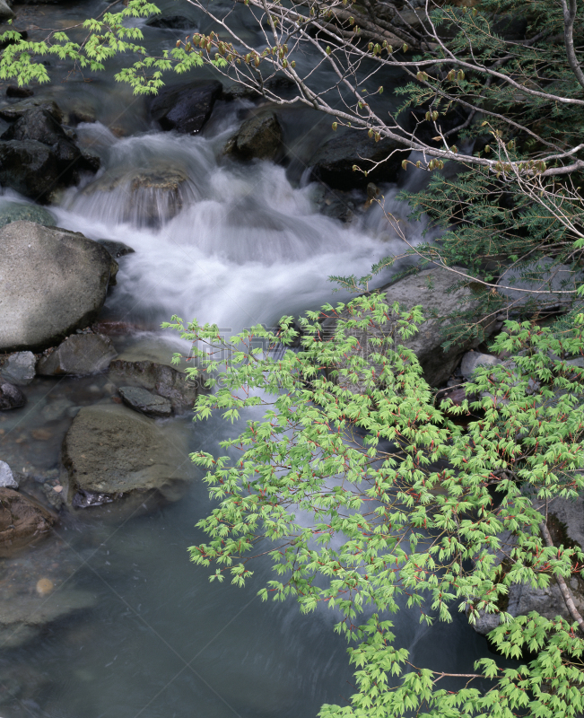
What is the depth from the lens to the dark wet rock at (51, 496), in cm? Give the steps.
Opposite edges: (58, 483), (57, 510)
Physical size parallel to the image plane ~ 28.1 cm
Size in pixels = sqrt((58 - 57)**2 + (510 - 483)**2) = 27 px
Focal length ~ 520 px
Depth = focal length * physical size / size in pixels = 520 * 28.1 / 27 = 541.2 cm
